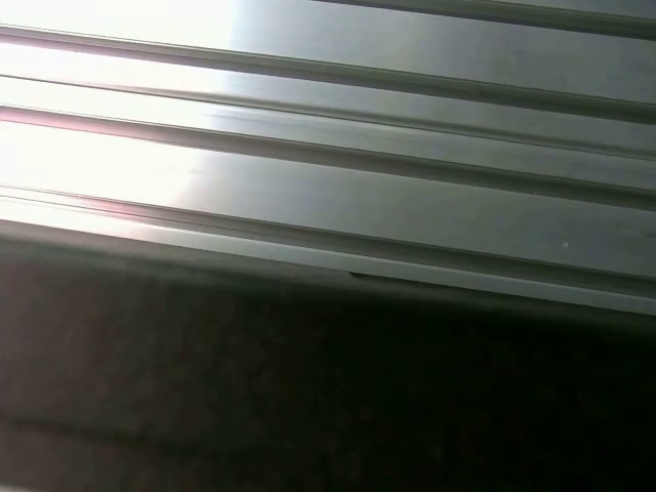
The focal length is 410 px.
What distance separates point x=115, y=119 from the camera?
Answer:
0.202 m
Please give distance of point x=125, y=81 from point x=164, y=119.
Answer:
0.028 m
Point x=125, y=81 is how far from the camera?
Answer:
0.201 m
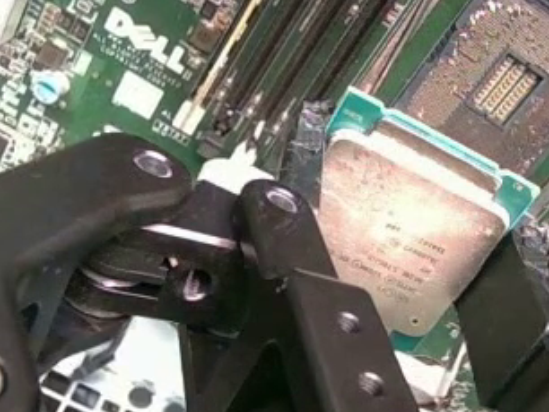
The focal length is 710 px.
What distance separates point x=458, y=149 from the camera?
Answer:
0.146 m
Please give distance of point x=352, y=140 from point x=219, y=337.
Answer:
0.049 m
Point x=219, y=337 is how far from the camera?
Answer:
0.116 m
